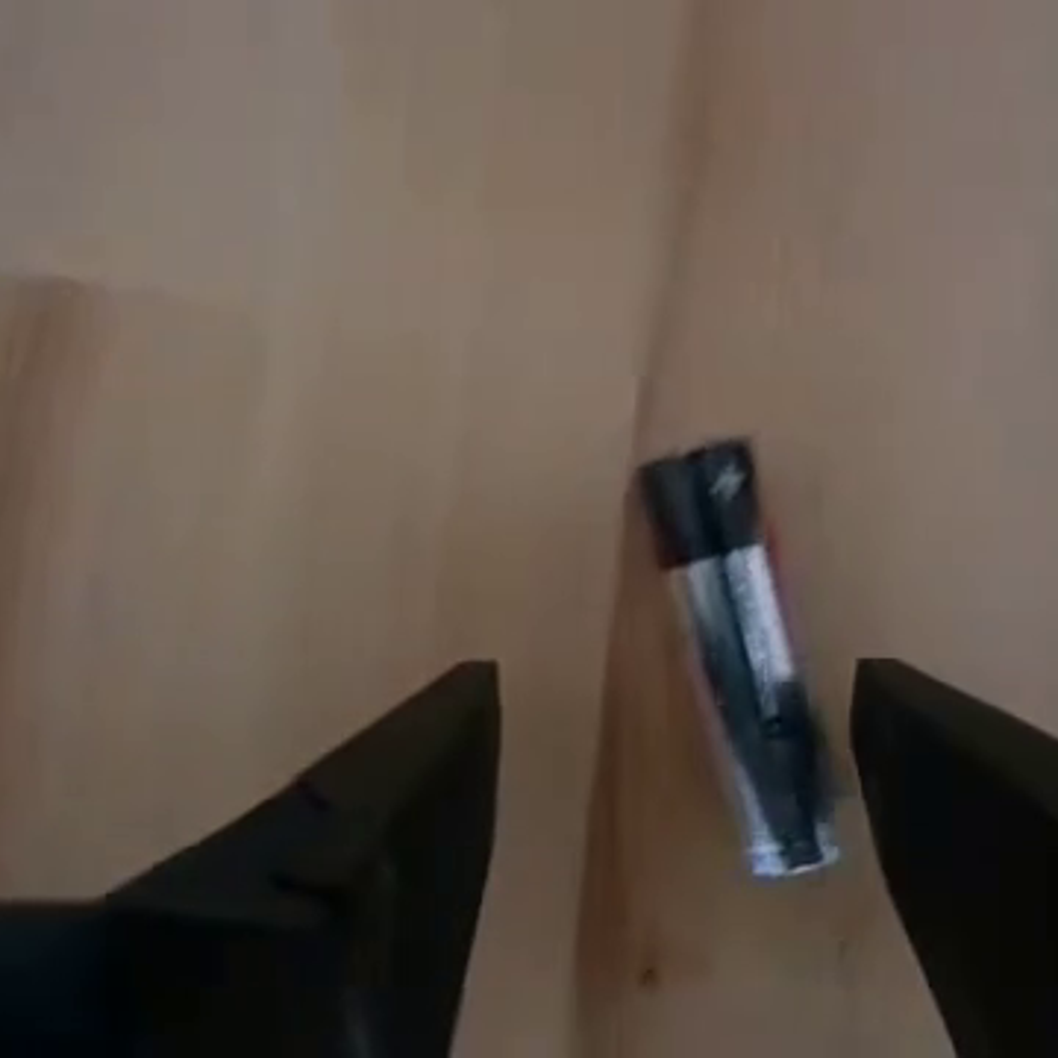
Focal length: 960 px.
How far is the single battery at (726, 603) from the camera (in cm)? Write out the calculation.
True size ≈ 5.5 cm
Endpoints: (690, 452), (792, 872)
Apparent size = √((792 − 690)² + (872 − 452)²) = 432 px
Distance = focal length × true size / apparent size = 960 × 5.5 / 432 = 12.2 cm
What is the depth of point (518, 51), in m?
0.13
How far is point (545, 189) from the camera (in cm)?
12.8
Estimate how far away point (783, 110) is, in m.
0.13
